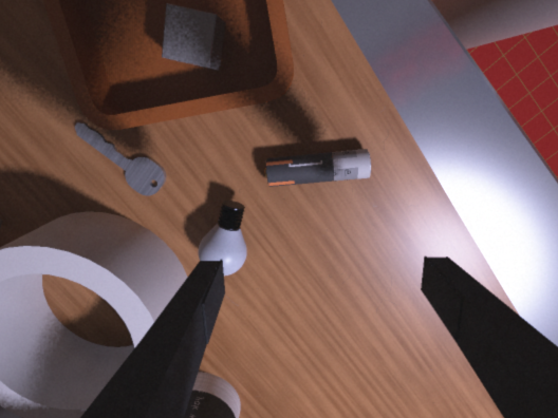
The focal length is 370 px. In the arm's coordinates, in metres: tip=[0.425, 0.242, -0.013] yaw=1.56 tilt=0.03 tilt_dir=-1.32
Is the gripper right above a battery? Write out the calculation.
Battery: pixel (318, 168)
Spot straight below the gripper: (315, 211)
Gap right in the image ≈ 0.001 m
Gap up in the image ≈ 0.026 m
Image right, in the arm's axes = (cos(yaw), sin(yaw)) = (cos(1.56), sin(1.56)) = (0.011, 1.000)
Image up, in the arm's axes = (-sin(yaw), cos(yaw)) = (-1.000, 0.011)
Move = gap right × image right + gap up × image up = 0.001 × (0.011, 1.000) + 0.026 × (-1.000, 0.011) = (-0.026, 0.001) m
Target = tip + move = (0.425, 0.242) + (-0.026, 0.001) = (0.399, 0.243) m
Length of the move = √((-0.026)² + 0.001²) = 0.026 m
Lined up (within 0.02 m)? 0.026 ≥ 0.02, so no
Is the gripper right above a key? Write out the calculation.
Key: pixel (133, 168)
Spot straight below the gripper: (315, 211)
Gap right in the image ≈ -0.094 m
Gap up in the image ≈ 0.025 m
Image right, in the arm's axes = (cos(yaw), sin(yaw)) = (cos(1.56), sin(1.56)) = (0.011, 1.000)
Image up, in the arm's axes = (-sin(yaw), cos(yaw)) = (-1.000, 0.011)
Move = gap right × image right + gap up × image up = -0.094 × (0.011, 1.000) + 0.025 × (-1.000, 0.011) = (-0.026, -0.094) m
Target = tip + move = (0.425, 0.242) + (-0.026, -0.094) = (0.399, 0.148) m
Length of the move = √((-0.026)² + (-0.094)²) = 0.098 m
Lined up (within 0.02 m)? 0.098 ≥ 0.02, so no
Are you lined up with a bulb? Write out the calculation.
Bulb: pixel (226, 239)
Spot straight below the gripper: (315, 211)
Gap right in the image ≈ -0.045 m
Gap up in the image ≈ -0.007 m
Image right, in the arm's axes = (cos(yaw), sin(yaw)) = (cos(1.56), sin(1.56)) = (0.011, 1.000)
Image up, in the arm's axes = (-sin(yaw), cos(yaw)) = (-1.000, 0.011)
Move = gap right × image right + gap up × image up = -0.045 × (0.011, 1.000) + (-0.007) × (-1.000, 0.011) = (0.007, -0.045) m
Target = tip + move = (0.425, 0.242) + (0.007, -0.045) = (0.432, 0.197) m
Length of the move = √(0.007² + (-0.045)²) = 0.046 m
Lined up (within 0.02 m)? 0.046 ≥ 0.02, so no
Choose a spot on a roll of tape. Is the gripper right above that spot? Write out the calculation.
Roll of tape: pixel (35, 339)
Spot straight below the gripper: (315, 211)
Gap right in the image ≈ -0.157 m
Gap up in the image ≈ -0.068 m
Image right, in the arm's axes = (cos(yaw), sin(yaw)) = (cos(1.56), sin(1.56)) = (0.011, 1.000)
Image up, in the arm's axes = (-sin(yaw), cos(yaw)) = (-1.000, 0.011)
Move = gap right × image right + gap up × image up = -0.157 × (0.011, 1.000) + (-0.068) × (-1.000, 0.011) = (0.066, -0.158) m
Target = tip + move = (0.425, 0.242) + (0.066, -0.158) = (0.491, 0.084) m
Length of the move = √(0.066² + (-0.158)²) = 0.171 m
Lined up (within 0.02 m)? 0.171 ≥ 0.02, so no
